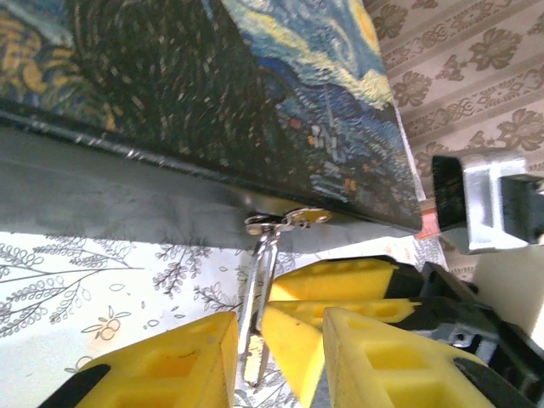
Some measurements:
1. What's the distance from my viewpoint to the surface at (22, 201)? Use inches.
3.7
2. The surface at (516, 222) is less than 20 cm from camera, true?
yep
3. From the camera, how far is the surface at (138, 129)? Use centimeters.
7.3
